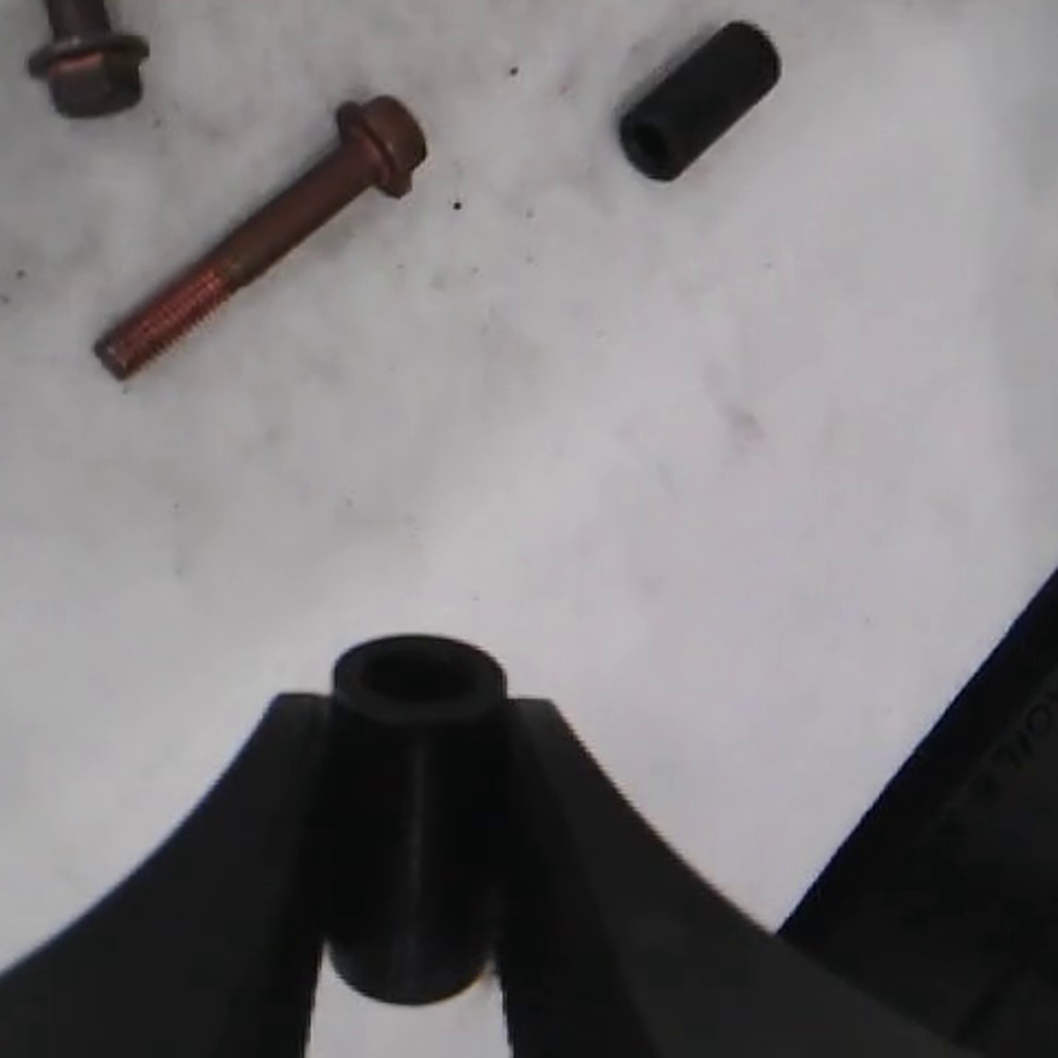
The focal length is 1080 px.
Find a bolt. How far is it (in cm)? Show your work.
Pixel: (380, 153)
Opposite edges: (171, 345), (409, 116)
Apparent size = sqrt((409 - 171)^2 + (345 - 116)^2) = 330 px
Actual size: about 6.2 cm
Distance from the camera = focal length * actual size / apparent size = 1080 * 6.2 / 330 = 20.3 cm
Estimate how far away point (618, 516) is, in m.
0.256
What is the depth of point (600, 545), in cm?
25.5
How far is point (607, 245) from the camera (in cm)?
24.2
